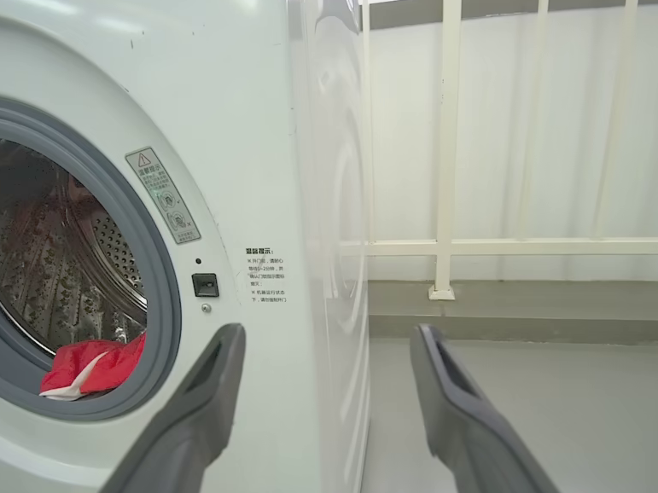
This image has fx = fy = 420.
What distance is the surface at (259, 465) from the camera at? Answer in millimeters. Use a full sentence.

Along the camera's viewing axis, the surface at (259, 465) is 385 mm out.

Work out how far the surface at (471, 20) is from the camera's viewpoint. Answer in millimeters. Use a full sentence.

The depth of the surface at (471, 20) is 1050 mm.

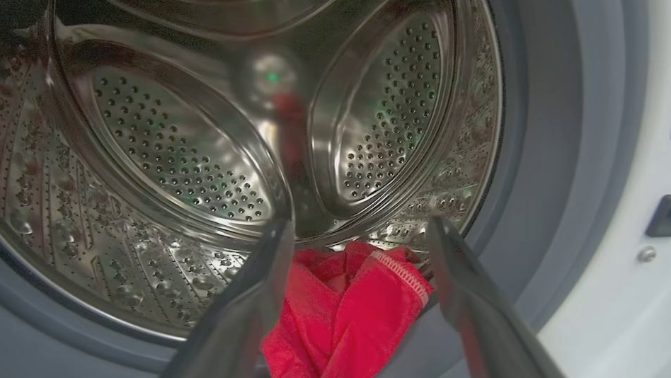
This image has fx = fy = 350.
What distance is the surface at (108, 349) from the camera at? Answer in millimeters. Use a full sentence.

Along the camera's viewing axis, the surface at (108, 349) is 219 mm out.

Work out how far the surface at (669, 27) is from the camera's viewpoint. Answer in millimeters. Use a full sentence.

The depth of the surface at (669, 27) is 102 mm.

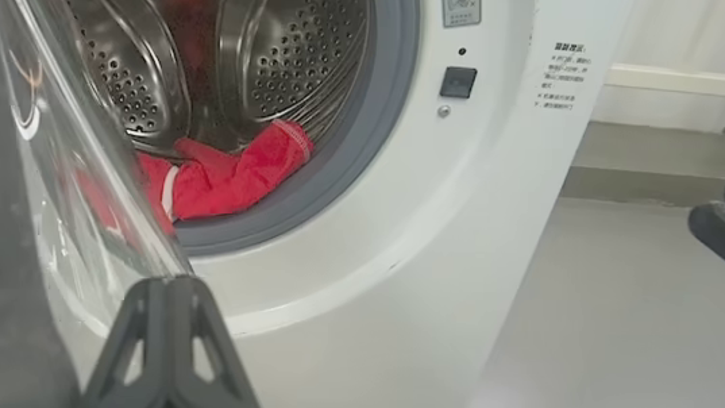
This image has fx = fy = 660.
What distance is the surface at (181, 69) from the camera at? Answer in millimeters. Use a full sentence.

Along the camera's viewing axis, the surface at (181, 69) is 827 mm out.

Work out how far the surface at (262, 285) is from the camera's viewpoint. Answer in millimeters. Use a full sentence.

The depth of the surface at (262, 285) is 562 mm.

